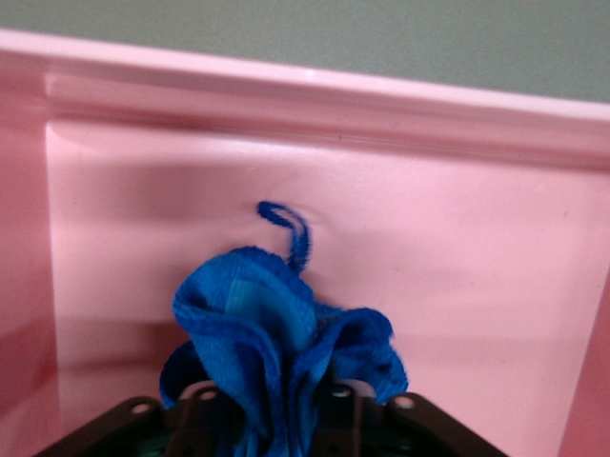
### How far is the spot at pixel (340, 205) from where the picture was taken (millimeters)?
174 millimeters

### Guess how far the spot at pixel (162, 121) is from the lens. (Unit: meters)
0.160 meters

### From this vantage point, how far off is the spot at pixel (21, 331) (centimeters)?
16.1 centimeters

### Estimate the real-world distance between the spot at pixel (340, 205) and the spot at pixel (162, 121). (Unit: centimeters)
8.8 centimeters

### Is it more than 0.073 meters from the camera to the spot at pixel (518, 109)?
Yes

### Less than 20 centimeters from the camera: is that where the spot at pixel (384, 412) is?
Yes

